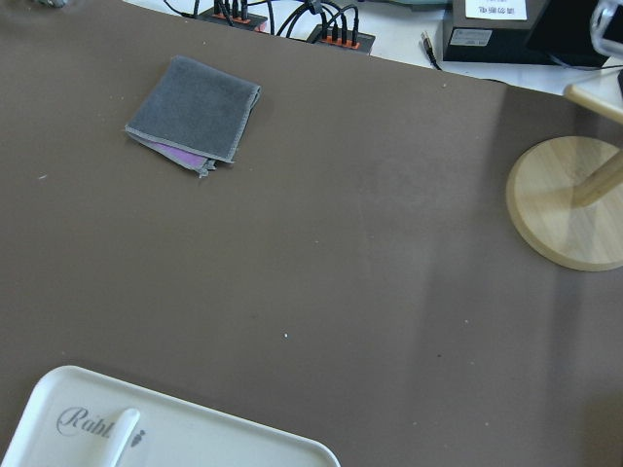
Q: Is the camera more than 20 centimeters away from the spot at (274, 245)? Return a boolean.
A: true
Q: Depth reading at the spot at (520, 50)?
A: approximately 63.5 centimeters
Q: The spot at (446, 205) and the spot at (76, 75): how much farther off is the second one?
A: approximately 8.9 centimeters
Q: What's the range from the camera to the spot at (262, 54)?
A: approximately 56.7 centimeters
